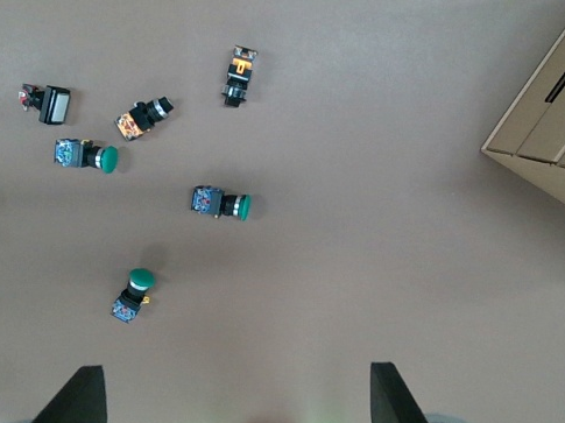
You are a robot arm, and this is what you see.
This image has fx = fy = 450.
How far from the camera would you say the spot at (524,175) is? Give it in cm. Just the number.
61.7
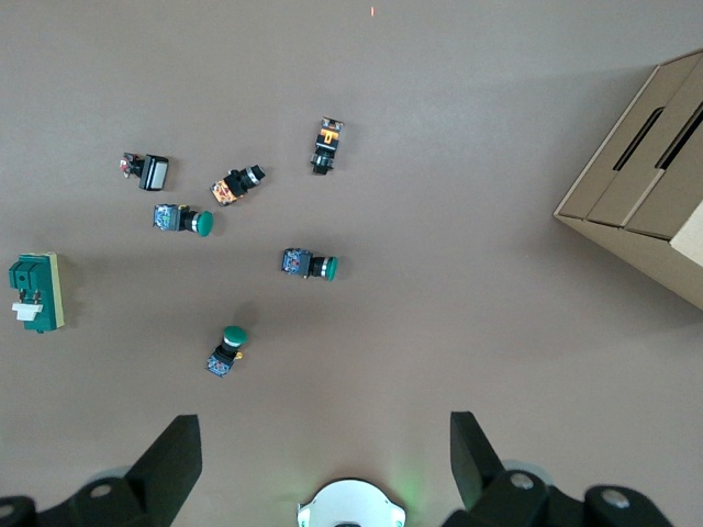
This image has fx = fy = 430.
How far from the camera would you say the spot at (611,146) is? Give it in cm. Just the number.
57.9
